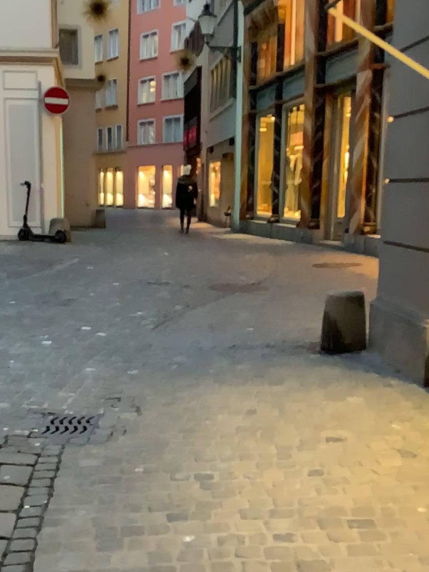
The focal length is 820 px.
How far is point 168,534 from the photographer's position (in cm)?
288

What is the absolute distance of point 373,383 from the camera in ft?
16.0

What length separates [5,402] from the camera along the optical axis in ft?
14.6

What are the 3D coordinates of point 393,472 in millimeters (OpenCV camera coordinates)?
(750, 783, 3437)

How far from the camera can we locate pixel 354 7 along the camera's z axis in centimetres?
399

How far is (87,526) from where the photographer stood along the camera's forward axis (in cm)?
294

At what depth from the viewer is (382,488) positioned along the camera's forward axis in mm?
3271

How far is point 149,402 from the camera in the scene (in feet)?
14.8

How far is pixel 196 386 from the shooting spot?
4.82 meters

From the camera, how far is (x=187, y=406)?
445 cm
